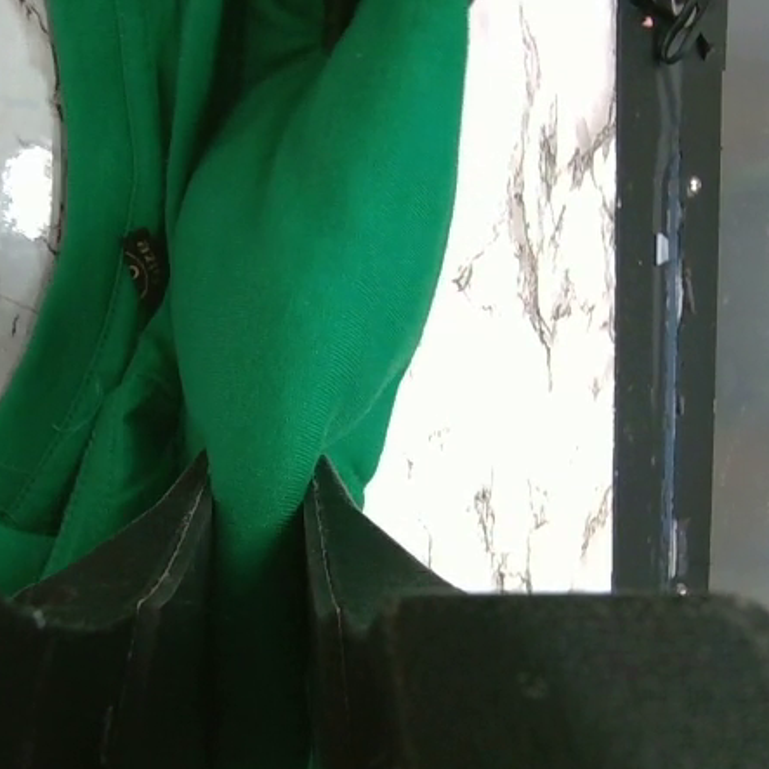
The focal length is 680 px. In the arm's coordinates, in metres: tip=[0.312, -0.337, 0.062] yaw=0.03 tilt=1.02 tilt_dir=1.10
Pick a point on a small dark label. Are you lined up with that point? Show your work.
Small dark label: pixel (144, 252)
Where the gripper would land if lowered vertically: (173, 449)
Offset right in the picture ≈ -0.013 m
Offset up in the picture ≈ 0.049 m
Picture right, in the arm's axes = (cos(yaw), sin(yaw)) = (cos(0.03), sin(0.03)) = (1.000, 0.030)
Picture up, in the arm's axes = (-sin(yaw), cos(yaw)) = (-0.030, 1.000)
Move = offset right * picture right + offset up * picture up = -0.013 * (1.000, 0.030) + 0.049 * (-0.030, 1.000) = (-0.014, 0.049) m
Goal = tip + move = (0.312, -0.337) + (-0.014, 0.049) = (0.298, -0.288) m
Length of the move = sqrt((-0.014)^2 + 0.049^2) = 0.051 m
Lined up (within 0.02 m)? 0.051 >= 0.02, so no
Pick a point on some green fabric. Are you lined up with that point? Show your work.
Green fabric: pixel (302, 217)
Where the gripper would land if lowered vertically: (173, 449)
Offset right in the picture ≈ -0.009 m, after correcting for the viewing angle (in raw pixels, the point is right of the landing spot)
Offset up in the picture ≈ 0.048 m
Picture right, in the arm's axes = (cos(yaw), sin(yaw)) = (cos(0.03), sin(0.03)) = (1.000, 0.030)
Picture up, in the arm's axes = (-sin(yaw), cos(yaw)) = (-0.030, 1.000)
Move = offset right * picture right + offset up * picture up = -0.009 * (1.000, 0.030) + 0.048 * (-0.030, 1.000) = (-0.010, 0.048) m
Goal = tip + move = (0.312, -0.337) + (-0.010, 0.048) = (0.302, -0.289) m
Length of the move = sqrt((-0.010)^2 + 0.048^2) = 0.049 m
Lined up (within 0.02 m)? 0.049 >= 0.02, so no
